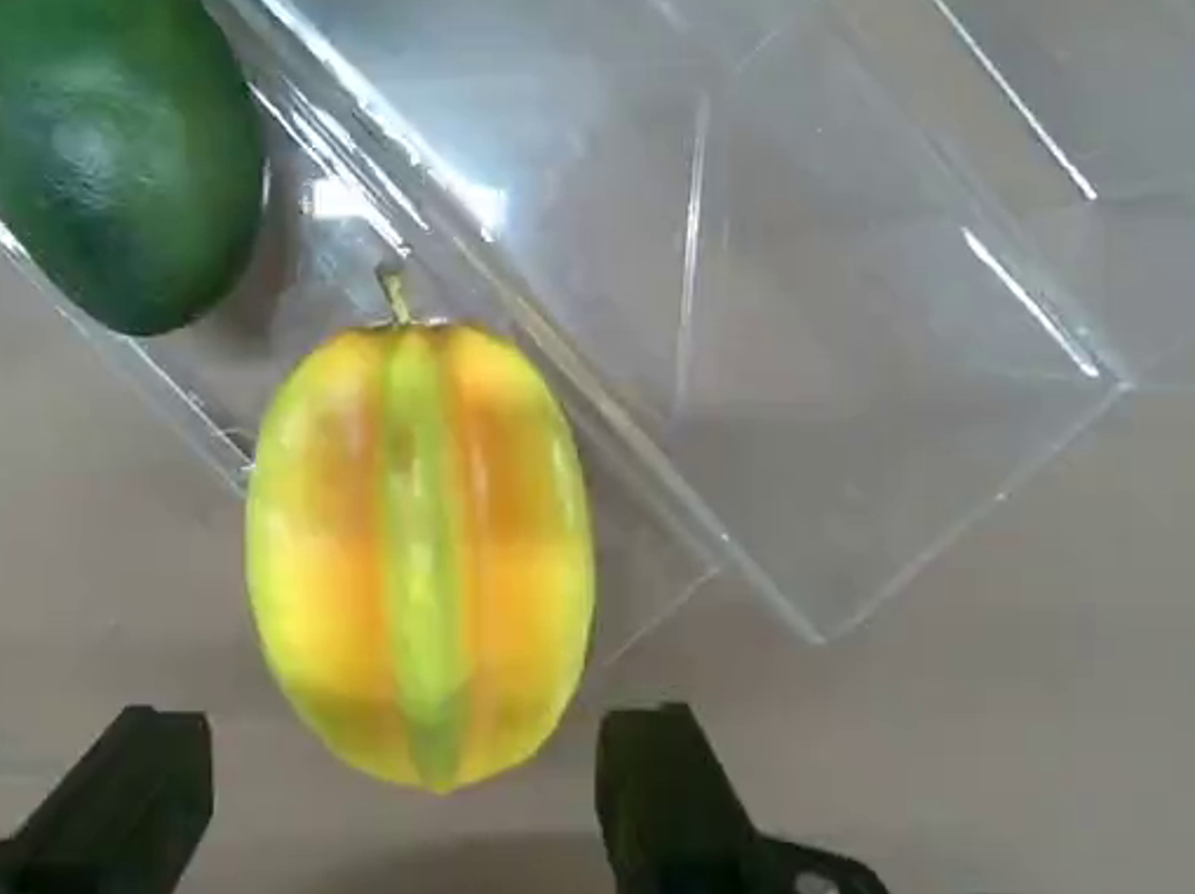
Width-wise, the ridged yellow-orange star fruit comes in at 7 cm.
